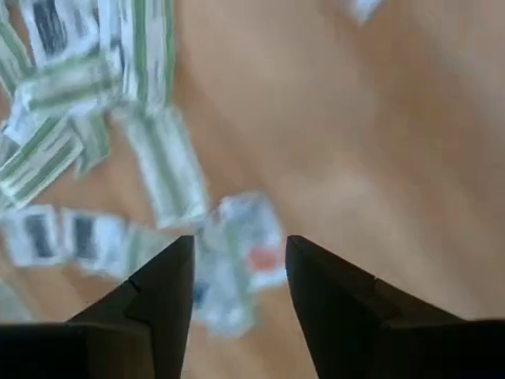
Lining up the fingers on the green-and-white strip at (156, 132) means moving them 0.047 m to the left and 0.013 m up.
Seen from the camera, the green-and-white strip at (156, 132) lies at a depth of 0.217 m.
